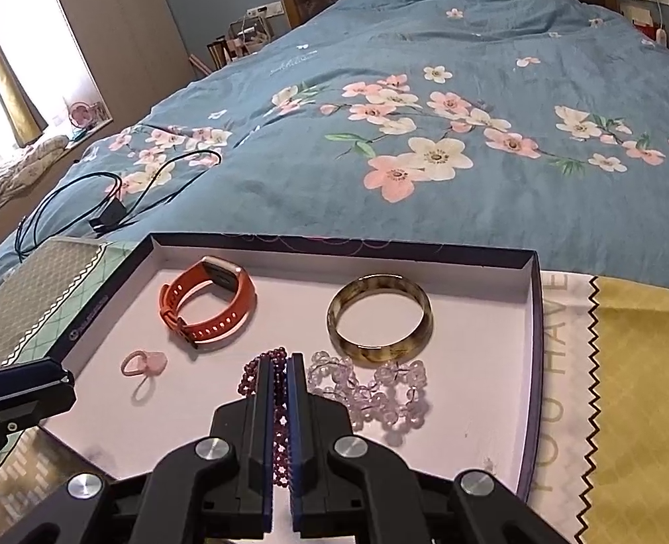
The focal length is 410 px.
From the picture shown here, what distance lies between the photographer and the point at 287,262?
282mm

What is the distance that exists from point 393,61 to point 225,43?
70.60 inches

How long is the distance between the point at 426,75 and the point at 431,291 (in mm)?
634

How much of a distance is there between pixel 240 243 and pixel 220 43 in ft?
7.673

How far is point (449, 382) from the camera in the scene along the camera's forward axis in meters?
0.201

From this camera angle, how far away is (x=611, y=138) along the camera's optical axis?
52.1 cm

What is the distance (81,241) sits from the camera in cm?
40.3

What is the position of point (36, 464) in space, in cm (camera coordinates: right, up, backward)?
(-19.4, -13.2, -19.6)

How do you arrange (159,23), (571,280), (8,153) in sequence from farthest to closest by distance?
1. (159,23)
2. (8,153)
3. (571,280)

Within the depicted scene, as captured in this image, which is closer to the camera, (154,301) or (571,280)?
(571,280)

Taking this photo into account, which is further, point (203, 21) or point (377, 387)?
point (203, 21)

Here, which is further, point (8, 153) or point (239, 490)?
point (8, 153)

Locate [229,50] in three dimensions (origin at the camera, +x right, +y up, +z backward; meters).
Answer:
(-0.591, 1.336, -2.131)

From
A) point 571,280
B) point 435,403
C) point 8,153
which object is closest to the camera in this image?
point 435,403

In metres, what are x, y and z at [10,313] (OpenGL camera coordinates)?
(-0.346, -0.046, -0.336)

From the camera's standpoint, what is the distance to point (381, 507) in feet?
0.205

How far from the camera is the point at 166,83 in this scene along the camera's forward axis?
240.4 centimetres

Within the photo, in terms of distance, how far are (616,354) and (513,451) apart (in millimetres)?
84

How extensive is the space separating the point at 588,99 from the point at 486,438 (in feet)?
2.483

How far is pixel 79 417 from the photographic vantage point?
8.78 inches

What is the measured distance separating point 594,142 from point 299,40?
3.956ft

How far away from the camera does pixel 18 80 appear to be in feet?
5.480

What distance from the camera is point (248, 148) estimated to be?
23.35 inches
